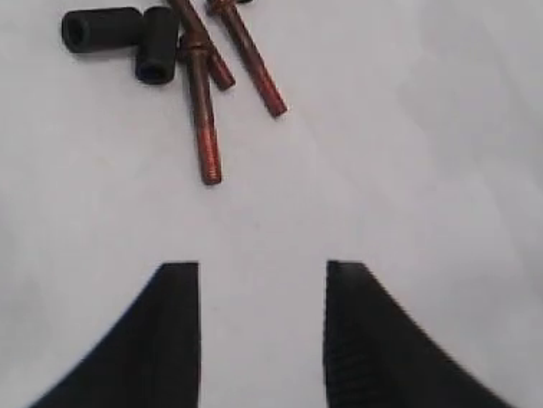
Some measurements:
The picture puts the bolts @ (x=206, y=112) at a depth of 32.9 cm.
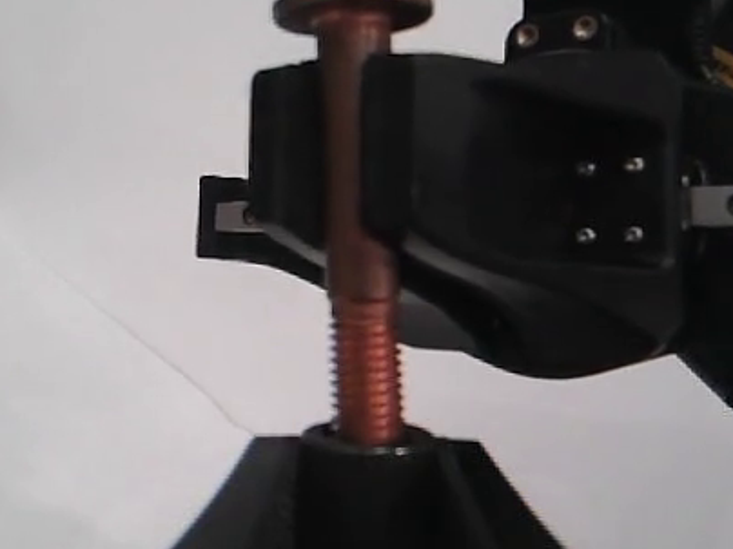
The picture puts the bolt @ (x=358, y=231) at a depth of 10.8 cm.
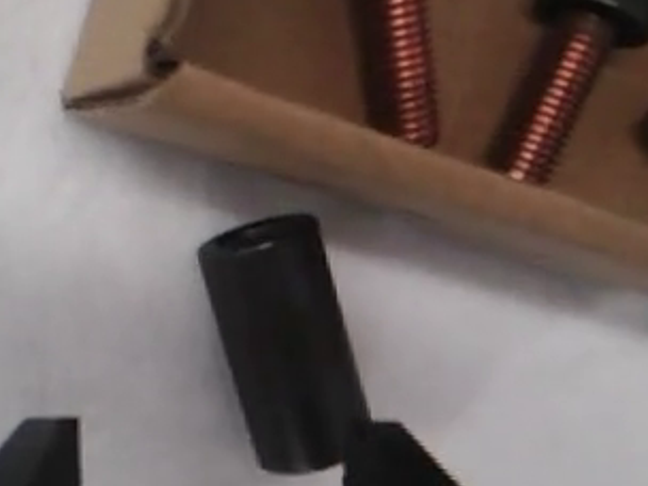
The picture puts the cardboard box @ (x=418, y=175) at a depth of 11.1 cm.
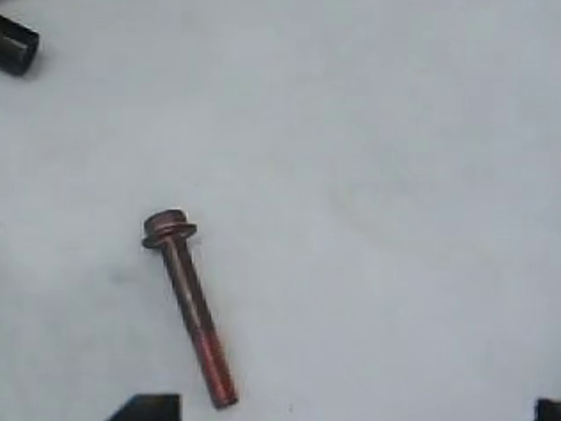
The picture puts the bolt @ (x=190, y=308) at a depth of 31.4 cm.
